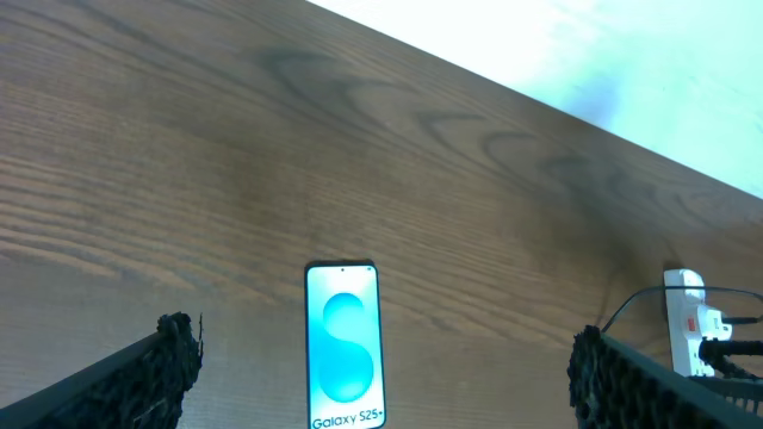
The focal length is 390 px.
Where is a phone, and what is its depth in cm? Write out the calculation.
Pixel: (342, 315)
Opposite edges: (306, 345), (381, 344)
Span in pixels = sqrt((381 - 306)^2 + (345 - 344)^2) = 75 px
Physical span: about 7.4 cm
Distance = focal length * physical span / span in pixels = 390 * 7.4 / 75 = 38.5 cm
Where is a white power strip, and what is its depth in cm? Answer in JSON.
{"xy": [695, 323], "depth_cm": 52.8}
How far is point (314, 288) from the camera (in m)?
0.38
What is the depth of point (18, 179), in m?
0.31
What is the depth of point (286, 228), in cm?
38.7
